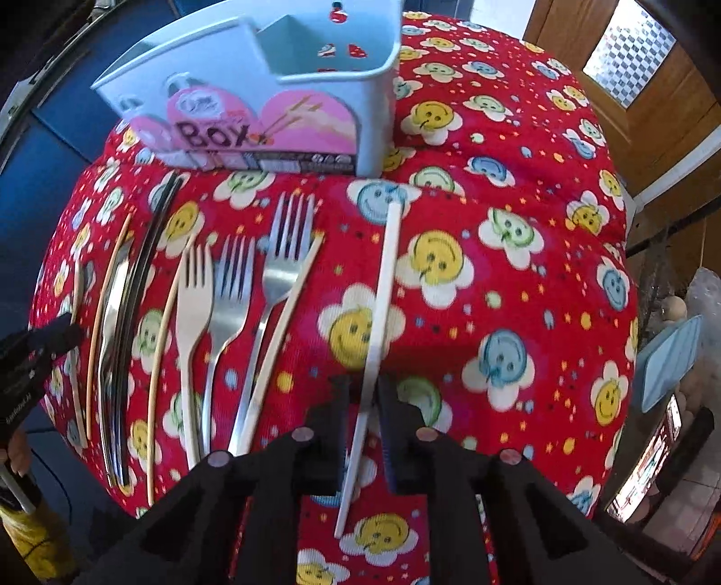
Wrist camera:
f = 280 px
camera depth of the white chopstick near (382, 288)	13.0 centimeters
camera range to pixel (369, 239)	13.7 centimeters
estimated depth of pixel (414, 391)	12.3 centimeters
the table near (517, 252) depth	13.0 centimeters
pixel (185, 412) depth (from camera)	12.4 centimeters
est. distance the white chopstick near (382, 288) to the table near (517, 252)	7.7 centimeters
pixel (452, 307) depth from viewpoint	12.9 centimeters
